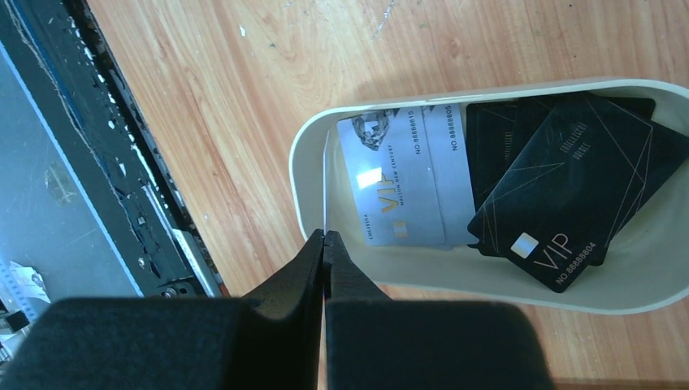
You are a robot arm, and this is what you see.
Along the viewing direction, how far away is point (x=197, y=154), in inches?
11.6 in

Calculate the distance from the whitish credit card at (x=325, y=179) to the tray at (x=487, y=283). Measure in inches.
4.4 in

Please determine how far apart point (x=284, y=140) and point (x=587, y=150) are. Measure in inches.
7.1 in

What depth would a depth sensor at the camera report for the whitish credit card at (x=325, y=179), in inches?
8.9 in

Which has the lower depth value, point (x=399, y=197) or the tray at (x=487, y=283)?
the tray at (x=487, y=283)

